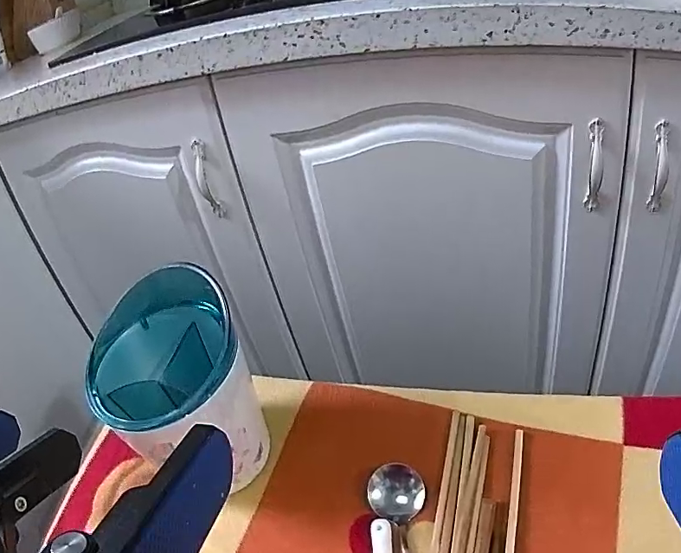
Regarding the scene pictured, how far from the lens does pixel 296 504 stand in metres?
0.37

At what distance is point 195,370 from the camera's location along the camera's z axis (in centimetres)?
38.1

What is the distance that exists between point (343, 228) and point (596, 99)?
0.33 meters

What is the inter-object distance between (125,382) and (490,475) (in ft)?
0.91

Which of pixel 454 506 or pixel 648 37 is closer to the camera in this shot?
pixel 454 506

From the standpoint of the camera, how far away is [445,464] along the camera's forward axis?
367 millimetres

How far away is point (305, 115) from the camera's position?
1.821 feet

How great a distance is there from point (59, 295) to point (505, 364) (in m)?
0.78

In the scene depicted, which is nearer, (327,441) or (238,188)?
(327,441)

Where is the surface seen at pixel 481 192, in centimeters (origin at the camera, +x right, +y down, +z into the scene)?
(15.2, -9.2, 56.1)

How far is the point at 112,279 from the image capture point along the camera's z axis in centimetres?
83.2

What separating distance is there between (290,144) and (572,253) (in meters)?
0.35

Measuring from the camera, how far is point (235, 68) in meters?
0.51

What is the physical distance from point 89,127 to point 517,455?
0.63 metres

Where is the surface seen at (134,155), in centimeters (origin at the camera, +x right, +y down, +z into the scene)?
(-27.4, -15.5, 65.0)

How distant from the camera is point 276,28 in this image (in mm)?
471

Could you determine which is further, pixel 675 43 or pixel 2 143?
pixel 2 143

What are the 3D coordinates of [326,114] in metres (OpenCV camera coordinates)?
(-0.018, -0.170, 0.548)

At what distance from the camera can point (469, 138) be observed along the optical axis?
52.4 centimetres

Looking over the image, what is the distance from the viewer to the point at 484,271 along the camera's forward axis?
2.071ft

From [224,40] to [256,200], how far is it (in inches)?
8.34

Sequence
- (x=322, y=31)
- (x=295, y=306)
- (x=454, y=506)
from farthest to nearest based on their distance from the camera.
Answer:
1. (x=295, y=306)
2. (x=322, y=31)
3. (x=454, y=506)

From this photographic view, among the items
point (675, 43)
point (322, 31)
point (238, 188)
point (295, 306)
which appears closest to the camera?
point (675, 43)
